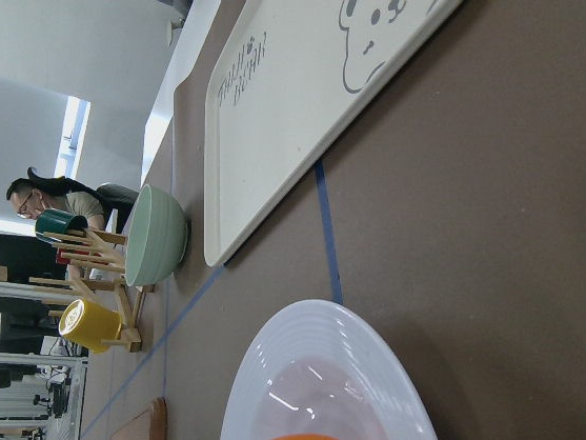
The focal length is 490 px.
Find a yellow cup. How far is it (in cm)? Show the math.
Pixel: (88, 323)
Endpoints: (64, 312), (116, 337)
Size in pixels = sqrt((116 - 64)^2 + (337 - 312)^2) = 58 px
Real size: about 9.1 cm
Depth = focal length * real size / size in pixels = 490 * 9.1 / 58 = 76.9 cm
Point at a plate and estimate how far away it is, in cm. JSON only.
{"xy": [318, 373], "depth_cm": 26.3}
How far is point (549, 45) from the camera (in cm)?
19.4
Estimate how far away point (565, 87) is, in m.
0.185
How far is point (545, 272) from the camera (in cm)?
18.0
